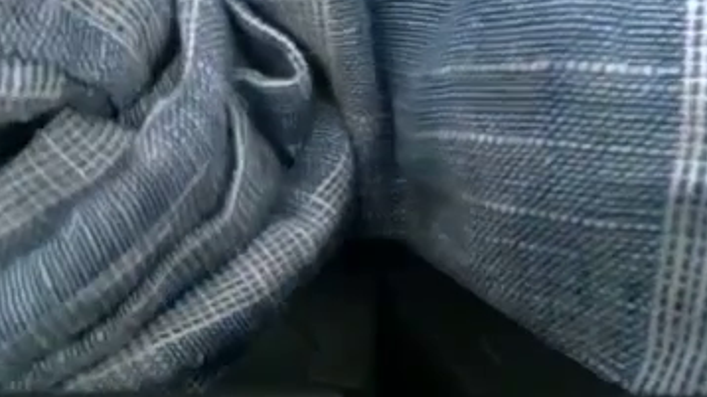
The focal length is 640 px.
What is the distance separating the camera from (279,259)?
8.5cm

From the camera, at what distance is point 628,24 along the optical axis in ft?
0.239

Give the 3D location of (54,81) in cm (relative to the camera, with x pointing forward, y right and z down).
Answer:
(7.8, -3.8, -1.5)

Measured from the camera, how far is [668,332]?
0.251 feet

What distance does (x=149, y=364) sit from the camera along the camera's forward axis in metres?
0.080

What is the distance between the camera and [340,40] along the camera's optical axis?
8.7 centimetres

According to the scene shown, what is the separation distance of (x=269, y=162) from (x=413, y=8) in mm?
29

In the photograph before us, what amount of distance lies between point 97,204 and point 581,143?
0.059m

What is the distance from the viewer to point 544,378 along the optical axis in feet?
0.208

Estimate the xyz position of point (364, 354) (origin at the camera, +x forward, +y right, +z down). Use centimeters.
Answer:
(6.8, 0.1, 1.6)

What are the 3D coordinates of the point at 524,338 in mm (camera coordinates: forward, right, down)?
(73, 19, 15)

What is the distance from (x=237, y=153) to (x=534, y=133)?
0.038 metres

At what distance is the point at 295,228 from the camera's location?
0.087 metres

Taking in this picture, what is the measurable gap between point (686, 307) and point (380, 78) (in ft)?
0.155

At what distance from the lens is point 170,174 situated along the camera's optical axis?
0.262 ft

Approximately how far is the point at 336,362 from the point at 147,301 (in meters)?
0.030

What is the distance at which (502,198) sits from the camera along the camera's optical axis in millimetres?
81

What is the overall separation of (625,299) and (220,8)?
6.4 cm
